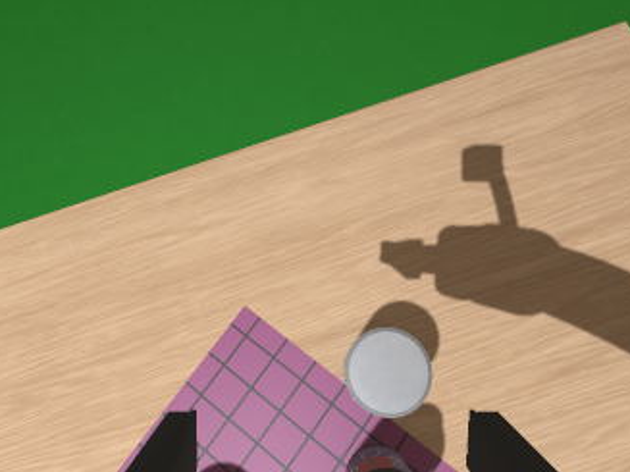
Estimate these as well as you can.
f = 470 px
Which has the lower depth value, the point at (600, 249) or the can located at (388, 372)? the can located at (388, 372)
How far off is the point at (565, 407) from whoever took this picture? 0.49 m
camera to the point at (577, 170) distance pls 0.56 m
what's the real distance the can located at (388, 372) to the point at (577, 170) 0.34 m
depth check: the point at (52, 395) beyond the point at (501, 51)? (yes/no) no
